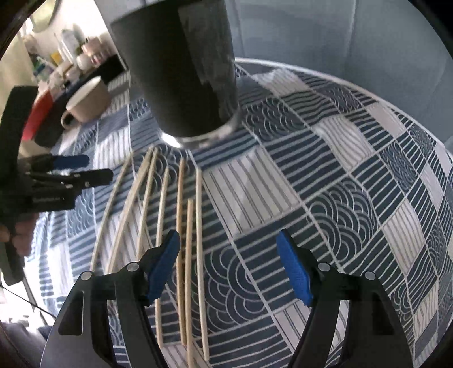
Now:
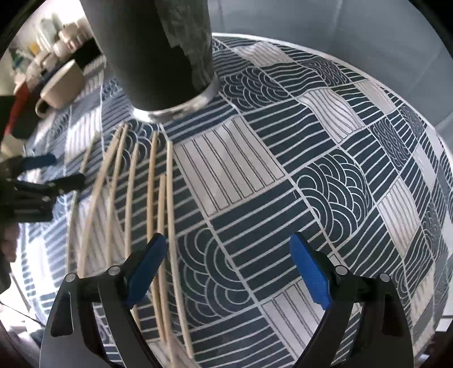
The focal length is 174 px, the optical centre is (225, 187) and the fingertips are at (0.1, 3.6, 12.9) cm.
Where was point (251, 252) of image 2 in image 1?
[268, 268]
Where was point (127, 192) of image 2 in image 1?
[159, 212]
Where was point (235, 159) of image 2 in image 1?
[257, 187]
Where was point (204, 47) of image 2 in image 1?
[230, 82]
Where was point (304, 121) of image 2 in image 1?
[318, 151]
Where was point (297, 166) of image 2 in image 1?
[310, 194]
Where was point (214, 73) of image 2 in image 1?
[237, 104]
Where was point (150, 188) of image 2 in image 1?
[180, 209]
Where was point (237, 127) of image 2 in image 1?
[259, 157]
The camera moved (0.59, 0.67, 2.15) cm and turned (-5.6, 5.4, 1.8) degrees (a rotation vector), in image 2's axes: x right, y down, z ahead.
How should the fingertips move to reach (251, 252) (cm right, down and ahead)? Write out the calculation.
Match in image 1: (268, 268)
Lens distortion: too large to triangulate
Depth ≈ 11.9 cm
Right of the camera ≈ 1.9 cm
Down from the camera ≈ 4.7 cm
From the fingertips = (right, down, depth) − fingertips = (1.9, 4.7, 11.9) − (0.1, 3.6, 12.9) = (1.8, 1.1, -1.0) cm
Between the fingers? yes
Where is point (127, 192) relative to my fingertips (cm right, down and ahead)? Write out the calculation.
Match in image 1: (159, 212)
Lens distortion: too large to triangulate
Depth ≈ 13.8 cm
Right of the camera ≈ -8.8 cm
Down from the camera ≈ 0.5 cm
From the fingertips = (right, down, depth) − fingertips = (-8.8, 0.5, 13.8) − (0.1, 3.6, 12.9) = (-8.9, -3.1, 0.9) cm
Between the fingers? no
